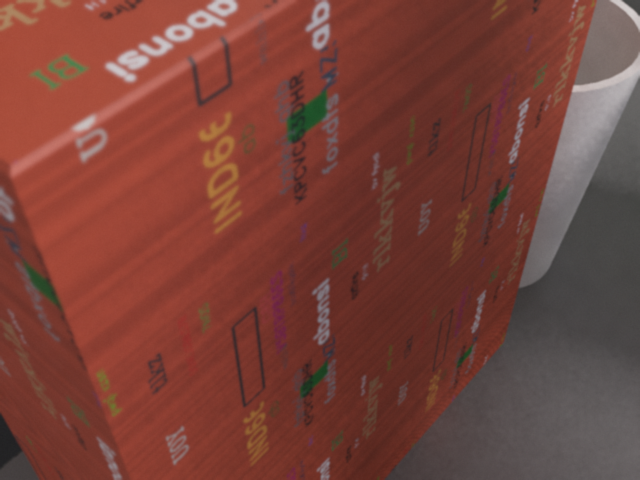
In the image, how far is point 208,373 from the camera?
0.148 metres

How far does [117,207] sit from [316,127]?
4.1cm

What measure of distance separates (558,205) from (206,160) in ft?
0.687

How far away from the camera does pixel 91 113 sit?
0.097m

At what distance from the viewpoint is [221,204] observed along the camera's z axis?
0.124 metres

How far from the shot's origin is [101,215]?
0.105 metres

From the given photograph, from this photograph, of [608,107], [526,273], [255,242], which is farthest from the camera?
[526,273]

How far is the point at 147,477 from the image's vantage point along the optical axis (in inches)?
5.88

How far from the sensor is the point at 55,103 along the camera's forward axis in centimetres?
9.8

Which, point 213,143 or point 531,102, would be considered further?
point 531,102

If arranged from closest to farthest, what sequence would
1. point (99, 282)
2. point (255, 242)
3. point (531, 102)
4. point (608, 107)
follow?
point (99, 282) < point (255, 242) < point (531, 102) < point (608, 107)

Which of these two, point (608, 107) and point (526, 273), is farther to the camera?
point (526, 273)

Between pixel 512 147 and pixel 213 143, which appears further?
pixel 512 147

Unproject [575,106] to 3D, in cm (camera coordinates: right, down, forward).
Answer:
(8.0, -4.2, 25.6)

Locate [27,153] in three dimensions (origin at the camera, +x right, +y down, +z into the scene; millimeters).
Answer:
(-33, -10, 92)

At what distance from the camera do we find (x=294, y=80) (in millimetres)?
123

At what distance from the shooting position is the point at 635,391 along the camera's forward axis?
1.005ft

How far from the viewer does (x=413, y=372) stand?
0.246 m

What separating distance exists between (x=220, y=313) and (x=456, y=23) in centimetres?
7.0

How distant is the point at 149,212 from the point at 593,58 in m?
0.234

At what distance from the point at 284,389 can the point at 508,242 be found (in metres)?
0.107

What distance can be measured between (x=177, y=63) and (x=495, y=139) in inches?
4.57

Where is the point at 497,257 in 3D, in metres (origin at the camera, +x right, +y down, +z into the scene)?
(0.055, 0.005, 0.255)
